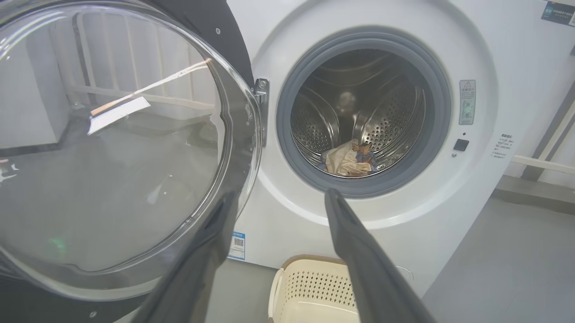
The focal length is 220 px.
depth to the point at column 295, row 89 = 40.1 cm
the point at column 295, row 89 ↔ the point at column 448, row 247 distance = 48.0 cm
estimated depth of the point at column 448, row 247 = 47.5 cm
